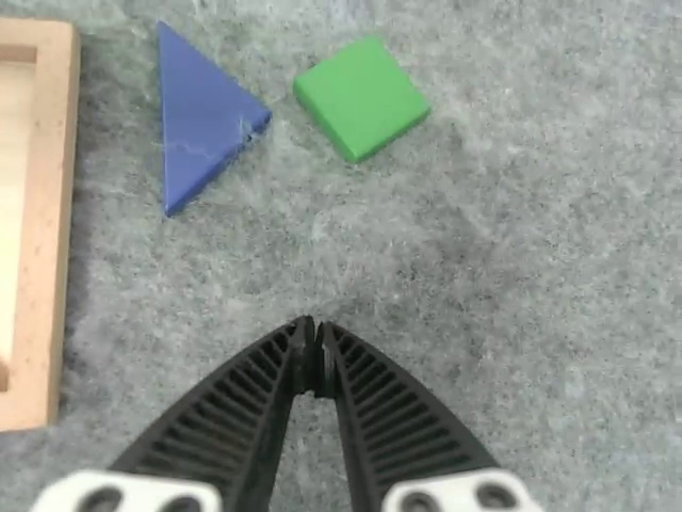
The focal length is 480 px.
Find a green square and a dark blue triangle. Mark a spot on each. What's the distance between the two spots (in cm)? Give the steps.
Green square: pixel (363, 97), depth ~ 17.4 cm
Dark blue triangle: pixel (197, 117), depth ~ 16.2 cm
Offset across the image ~ 5.7 cm
Depth offset = 17.4 - 16.2 = 1.2 cm
Distance = sqrt(offset across the image**2 + depth offset**2) = sqrt(5.7**2 + 1.2**2) = 5.8 cm
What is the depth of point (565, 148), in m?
0.196
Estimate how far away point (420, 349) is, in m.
0.165
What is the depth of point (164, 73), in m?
0.163
